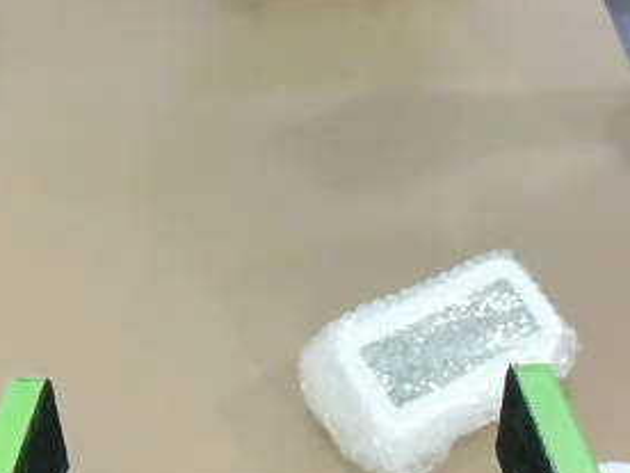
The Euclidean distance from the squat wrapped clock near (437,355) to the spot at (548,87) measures 29.8 cm.
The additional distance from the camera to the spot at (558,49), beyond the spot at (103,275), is 11.5 cm.
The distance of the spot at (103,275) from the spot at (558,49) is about 41.8 cm.
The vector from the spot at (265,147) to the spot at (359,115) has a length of 7.9 cm.
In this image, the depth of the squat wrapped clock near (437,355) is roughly 46.3 cm.
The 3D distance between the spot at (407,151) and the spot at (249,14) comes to 20.3 cm.
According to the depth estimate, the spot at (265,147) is 62.9 cm from the camera.
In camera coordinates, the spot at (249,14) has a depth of 71.5 cm.
